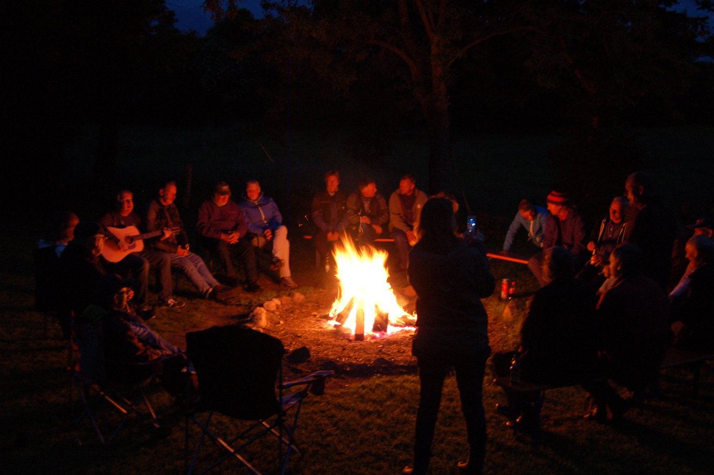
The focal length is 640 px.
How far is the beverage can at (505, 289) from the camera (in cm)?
787.9
